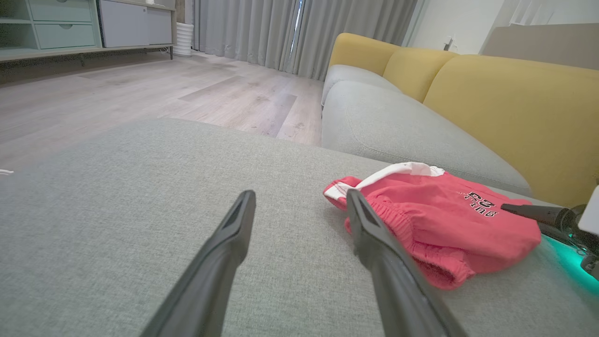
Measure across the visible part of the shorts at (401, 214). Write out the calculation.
Actual span ≈ 19.5 cm
Endpoints: (326, 187), (522, 258)
Span in pixels = √((522 - 326)² + (258 - 187)²) = 208 px
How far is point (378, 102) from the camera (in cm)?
94.8
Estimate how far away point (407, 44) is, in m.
2.920
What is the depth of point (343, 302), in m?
0.167
